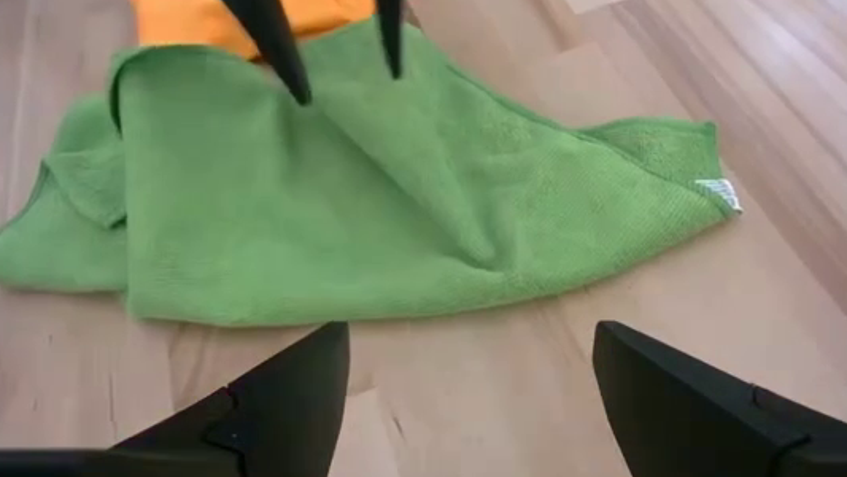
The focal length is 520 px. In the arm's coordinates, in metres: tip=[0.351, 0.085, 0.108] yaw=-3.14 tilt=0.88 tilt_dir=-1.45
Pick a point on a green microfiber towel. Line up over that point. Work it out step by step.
Green microfiber towel: at (342, 220)
Where the gripper would land: (499, 438)
Offset right in the picture ≈ -0.076 m
Offset up in the picture ≈ 0.111 m
Picture right, in the arm's axes = (cos(yaw), sin(yaw)) = (cos(-3.14), sin(-3.14)) = (-1.000, -0.002)
Picture up, in the arm's axes = (-sin(yaw), cos(yaw)) = (0.002, -1.000)
Move = offset right * picture right + offset up * picture up = -0.076 * (-1.000, -0.002) + 0.111 * (0.002, -1.000) = (0.076, -0.111) m
Target = tip + move = (0.351, 0.085) + (0.076, -0.111) = (0.427, -0.026) m
Length of the move = sqrt(0.076^2 + (-0.111)^2) = 0.135 m
Lined up before the move (within 0.02 m)? 0.135 >= 0.02, so no
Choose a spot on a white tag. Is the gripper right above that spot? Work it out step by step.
White tag: at (722, 194)
Where the gripper would land: (499, 438)
Offset right in the picture ≈ 0.115 m
Offset up in the picture ≈ 0.111 m
Picture right, in the arm's axes = (cos(yaw), sin(yaw)) = (cos(-3.14), sin(-3.14)) = (-1.000, -0.002)
Picture up, in the arm's axes = (-sin(yaw), cos(yaw)) = (0.002, -1.000)
Move = offset right * picture right + offset up * picture up = 0.115 * (-1.000, -0.002) + 0.111 * (0.002, -1.000) = (-0.115, -0.111) m
Target = tip + move = (0.351, 0.085) + (-0.115, -0.111) = (0.236, -0.026) m
Length of the move = sqrt((-0.115)^2 + (-0.111)^2) = 0.160 m
Lined up (within 0.02 m)? 0.160 >= 0.02, so no
